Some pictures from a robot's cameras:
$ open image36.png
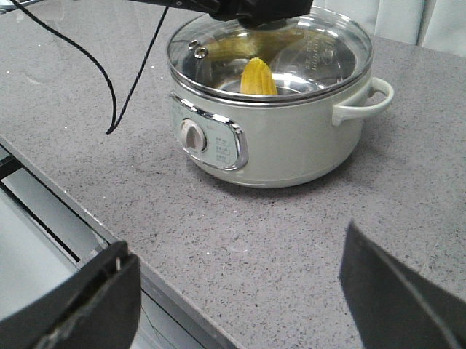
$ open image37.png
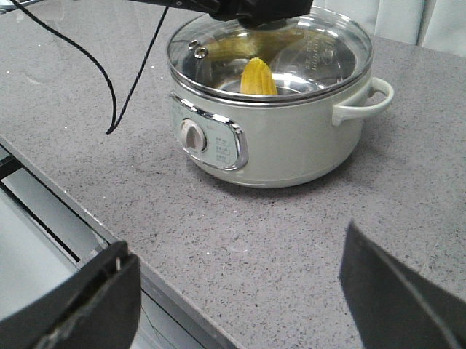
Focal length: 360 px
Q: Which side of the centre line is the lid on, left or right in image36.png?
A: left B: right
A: B: right
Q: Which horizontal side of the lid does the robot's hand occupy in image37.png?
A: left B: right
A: A: left
